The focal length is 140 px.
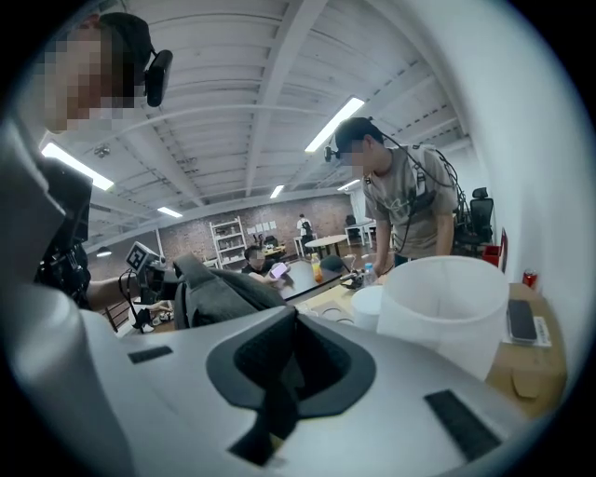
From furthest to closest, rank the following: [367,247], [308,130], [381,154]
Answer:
[367,247] → [308,130] → [381,154]

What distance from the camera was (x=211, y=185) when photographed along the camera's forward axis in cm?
364.7

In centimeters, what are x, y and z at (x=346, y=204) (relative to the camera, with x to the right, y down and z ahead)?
(223.1, -140.7, 595.5)

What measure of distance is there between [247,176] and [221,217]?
190.3cm

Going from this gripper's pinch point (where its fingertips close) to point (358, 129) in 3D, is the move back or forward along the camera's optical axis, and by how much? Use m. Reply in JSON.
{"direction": "forward", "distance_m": 0.314}

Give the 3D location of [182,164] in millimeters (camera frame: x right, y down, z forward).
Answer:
(-2396, -1502, 2264)

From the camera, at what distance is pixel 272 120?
6.569 ft

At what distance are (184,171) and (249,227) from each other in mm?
2763

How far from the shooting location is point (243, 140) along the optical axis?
7.679ft

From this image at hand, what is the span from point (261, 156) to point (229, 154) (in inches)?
28.94

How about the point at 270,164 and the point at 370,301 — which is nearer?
the point at 370,301

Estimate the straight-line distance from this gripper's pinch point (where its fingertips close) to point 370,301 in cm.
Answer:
29.9

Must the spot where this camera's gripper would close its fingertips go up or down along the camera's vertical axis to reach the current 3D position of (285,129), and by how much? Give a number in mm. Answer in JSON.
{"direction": "up", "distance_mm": 2105}

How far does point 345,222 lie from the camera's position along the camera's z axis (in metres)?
5.984

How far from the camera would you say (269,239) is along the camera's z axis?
16.186 feet

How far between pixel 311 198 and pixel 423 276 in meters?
5.798

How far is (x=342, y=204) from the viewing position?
5.915 meters

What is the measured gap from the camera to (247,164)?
10.373 feet

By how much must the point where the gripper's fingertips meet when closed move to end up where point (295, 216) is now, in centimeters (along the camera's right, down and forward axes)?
(-3.1, -81.9, 534.0)

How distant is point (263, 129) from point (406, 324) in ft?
8.437

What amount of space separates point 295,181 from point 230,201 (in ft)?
7.991

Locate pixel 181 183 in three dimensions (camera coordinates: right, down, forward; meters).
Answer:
(-2.489, -1.125, 2.422)

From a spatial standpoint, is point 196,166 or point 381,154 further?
point 196,166

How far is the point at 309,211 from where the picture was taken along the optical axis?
5611mm

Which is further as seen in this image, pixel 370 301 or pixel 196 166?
pixel 196 166

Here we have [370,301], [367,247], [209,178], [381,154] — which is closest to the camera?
[370,301]

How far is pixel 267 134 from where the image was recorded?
7.701 feet
